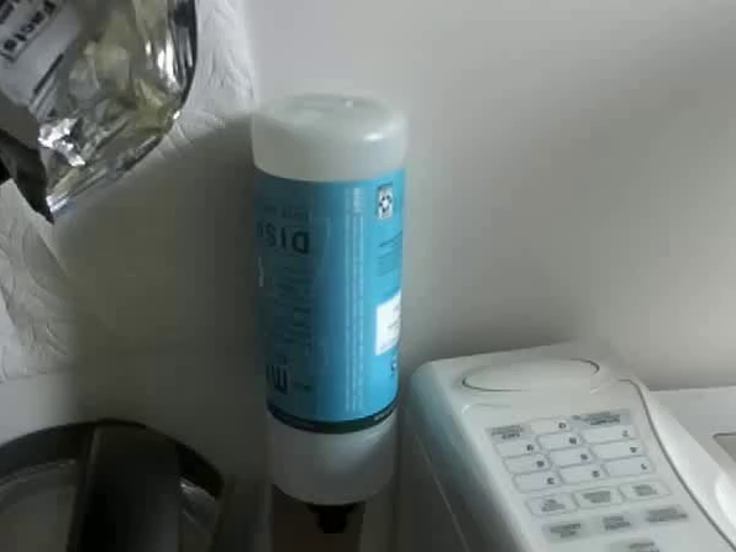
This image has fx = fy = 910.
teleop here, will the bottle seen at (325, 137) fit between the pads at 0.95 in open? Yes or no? No.
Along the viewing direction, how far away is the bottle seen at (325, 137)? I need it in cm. I'd estimate 34.2 cm.
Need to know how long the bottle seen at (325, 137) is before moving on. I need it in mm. It comes to about 198 mm.
